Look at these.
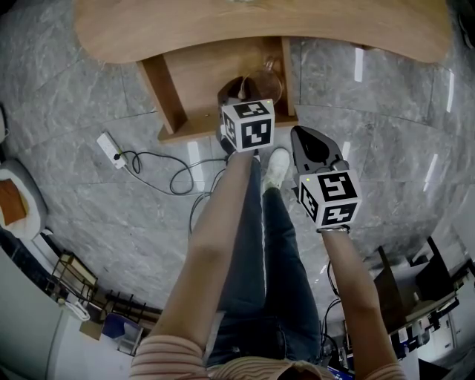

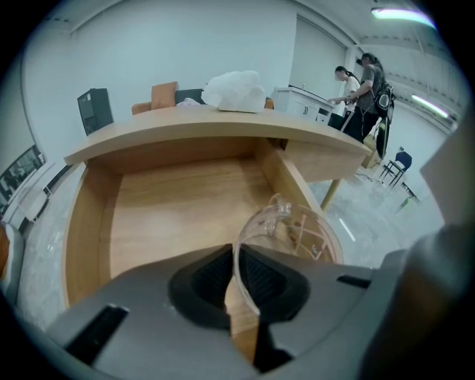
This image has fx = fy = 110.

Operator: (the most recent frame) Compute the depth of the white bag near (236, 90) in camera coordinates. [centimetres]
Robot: 13.8 centimeters.
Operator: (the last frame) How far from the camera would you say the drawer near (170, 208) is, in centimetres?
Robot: 15.5 centimeters.
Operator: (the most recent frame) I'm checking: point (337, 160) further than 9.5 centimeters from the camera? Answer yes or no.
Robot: Yes.
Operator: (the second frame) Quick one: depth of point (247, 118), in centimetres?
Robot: 12.8 centimeters.
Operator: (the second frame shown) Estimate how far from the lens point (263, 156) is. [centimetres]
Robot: 20.0 centimeters.
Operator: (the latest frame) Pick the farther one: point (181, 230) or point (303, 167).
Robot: Point (303, 167).
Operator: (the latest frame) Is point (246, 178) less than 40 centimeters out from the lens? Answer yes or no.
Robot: Yes.
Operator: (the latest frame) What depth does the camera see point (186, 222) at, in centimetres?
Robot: 14.6 centimeters.
